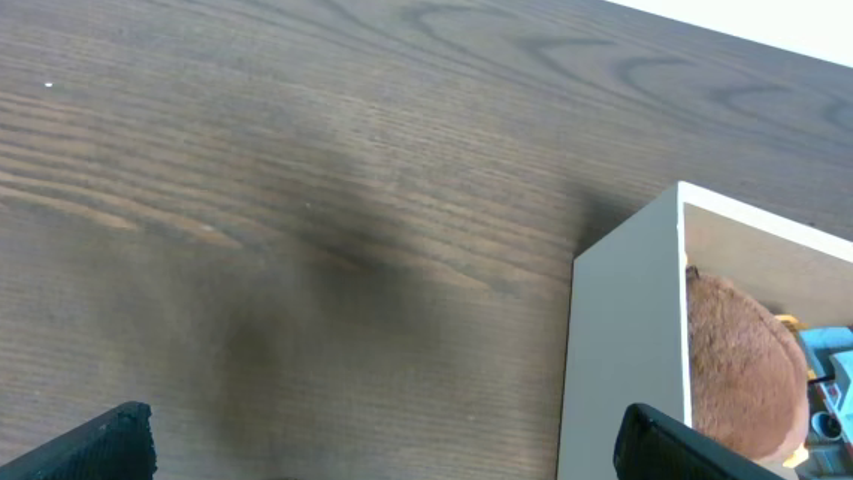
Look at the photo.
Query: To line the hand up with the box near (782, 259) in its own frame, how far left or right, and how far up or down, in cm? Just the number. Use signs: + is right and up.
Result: (24, -5)
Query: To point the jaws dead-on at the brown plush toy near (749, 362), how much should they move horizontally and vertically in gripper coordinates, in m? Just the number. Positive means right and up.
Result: (0.19, -0.08)
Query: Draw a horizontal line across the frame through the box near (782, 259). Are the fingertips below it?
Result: yes
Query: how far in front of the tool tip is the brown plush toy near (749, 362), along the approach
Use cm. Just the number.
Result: 13
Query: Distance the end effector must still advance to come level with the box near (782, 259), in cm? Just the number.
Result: 18
